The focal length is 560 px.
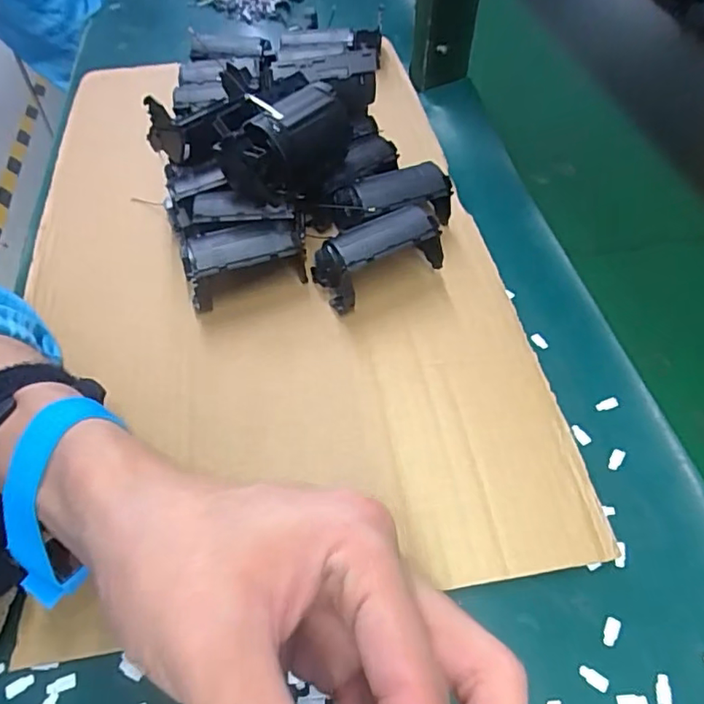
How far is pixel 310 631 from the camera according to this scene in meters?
0.182

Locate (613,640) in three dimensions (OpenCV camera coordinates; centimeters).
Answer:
(11.0, 12.1, 23.4)

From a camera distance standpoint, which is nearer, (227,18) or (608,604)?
(608,604)

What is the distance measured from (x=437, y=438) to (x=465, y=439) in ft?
0.045

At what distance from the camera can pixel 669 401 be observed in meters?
0.325

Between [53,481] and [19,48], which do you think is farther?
[19,48]

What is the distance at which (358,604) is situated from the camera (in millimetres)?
144

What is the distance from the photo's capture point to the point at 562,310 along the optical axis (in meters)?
0.338

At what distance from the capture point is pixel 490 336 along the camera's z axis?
322 mm

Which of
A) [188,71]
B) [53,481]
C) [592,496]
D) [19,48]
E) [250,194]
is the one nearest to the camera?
[53,481]

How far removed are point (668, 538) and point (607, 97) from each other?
0.588m

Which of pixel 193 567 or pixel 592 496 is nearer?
pixel 193 567

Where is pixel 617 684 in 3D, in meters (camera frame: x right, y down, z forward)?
(0.107, 0.134, 0.225)

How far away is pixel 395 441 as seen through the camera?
283 millimetres

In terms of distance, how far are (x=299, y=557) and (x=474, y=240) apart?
27.8 cm

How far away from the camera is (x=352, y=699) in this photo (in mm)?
180

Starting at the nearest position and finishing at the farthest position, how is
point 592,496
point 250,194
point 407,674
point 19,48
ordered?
point 407,674
point 592,496
point 250,194
point 19,48

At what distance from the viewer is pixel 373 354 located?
31.9 cm

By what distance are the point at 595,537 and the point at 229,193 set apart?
27.6 cm

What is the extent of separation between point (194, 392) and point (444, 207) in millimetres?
198

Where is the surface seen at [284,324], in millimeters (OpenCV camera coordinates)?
(-40, -16, 335)

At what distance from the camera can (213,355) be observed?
1.062ft

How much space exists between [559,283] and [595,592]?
18.4 cm
